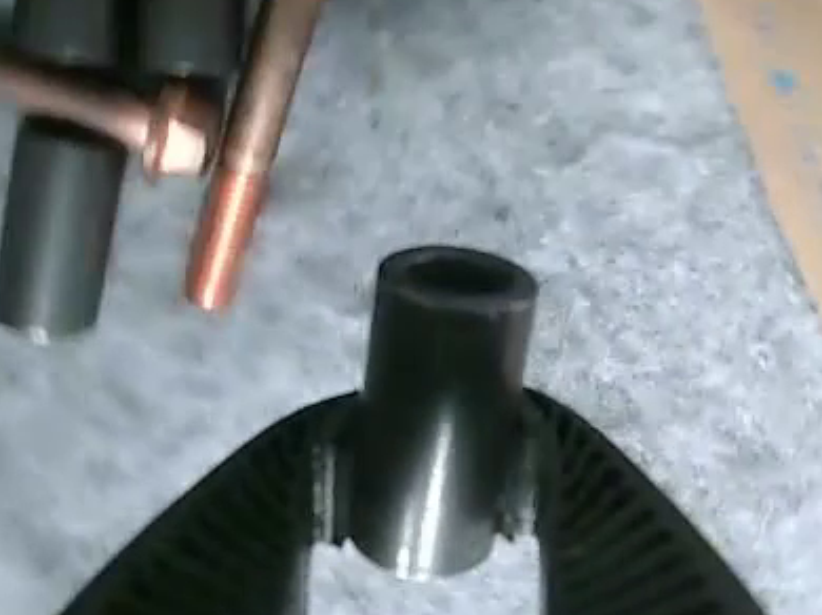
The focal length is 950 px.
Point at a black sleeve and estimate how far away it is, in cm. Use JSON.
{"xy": [452, 335], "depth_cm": 10.4}
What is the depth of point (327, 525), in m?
0.110
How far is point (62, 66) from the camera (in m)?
0.161
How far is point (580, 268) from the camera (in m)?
0.194
